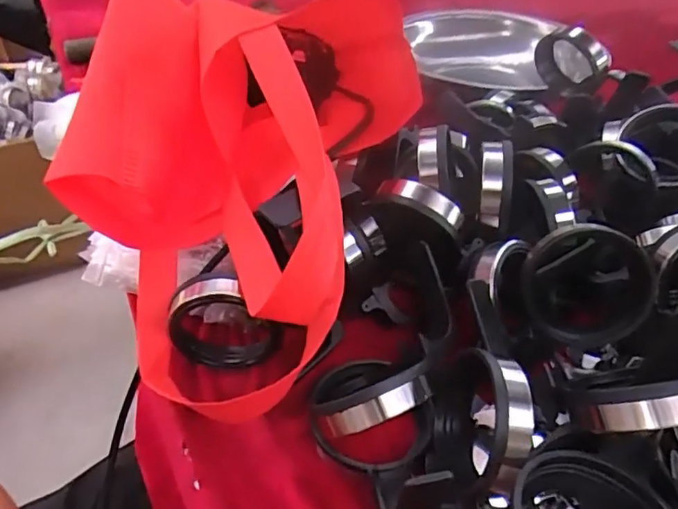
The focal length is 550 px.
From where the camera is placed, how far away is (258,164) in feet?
1.244

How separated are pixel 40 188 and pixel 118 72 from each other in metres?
0.924

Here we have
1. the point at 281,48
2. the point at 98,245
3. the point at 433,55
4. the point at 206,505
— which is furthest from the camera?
the point at 433,55

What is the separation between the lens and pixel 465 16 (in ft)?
2.570

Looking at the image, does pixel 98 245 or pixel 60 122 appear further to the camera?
pixel 60 122

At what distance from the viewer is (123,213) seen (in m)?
0.376

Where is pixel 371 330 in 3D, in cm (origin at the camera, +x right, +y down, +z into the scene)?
(2.3, 5.4, 39.4)

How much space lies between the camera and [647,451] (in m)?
0.265

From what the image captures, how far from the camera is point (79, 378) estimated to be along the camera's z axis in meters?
1.331

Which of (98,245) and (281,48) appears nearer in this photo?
(281,48)

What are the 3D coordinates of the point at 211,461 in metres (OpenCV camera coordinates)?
(-0.071, 0.115, 0.309)

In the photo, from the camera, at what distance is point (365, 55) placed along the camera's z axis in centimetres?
48.2

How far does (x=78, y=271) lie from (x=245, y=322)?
127.2 centimetres

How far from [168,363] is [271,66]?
0.192 metres

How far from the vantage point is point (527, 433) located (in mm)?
261

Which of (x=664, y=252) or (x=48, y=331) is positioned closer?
(x=664, y=252)

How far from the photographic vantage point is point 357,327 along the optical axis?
0.392 meters

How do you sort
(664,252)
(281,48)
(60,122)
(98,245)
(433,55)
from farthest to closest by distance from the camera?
(433,55)
(60,122)
(98,245)
(664,252)
(281,48)

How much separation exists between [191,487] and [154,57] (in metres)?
0.323

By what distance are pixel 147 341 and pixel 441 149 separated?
230 mm

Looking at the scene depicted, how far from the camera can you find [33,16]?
1.870 meters

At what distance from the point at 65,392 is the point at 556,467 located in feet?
4.311

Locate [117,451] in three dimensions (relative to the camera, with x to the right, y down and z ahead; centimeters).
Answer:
(-18.6, 16.6, 46.6)
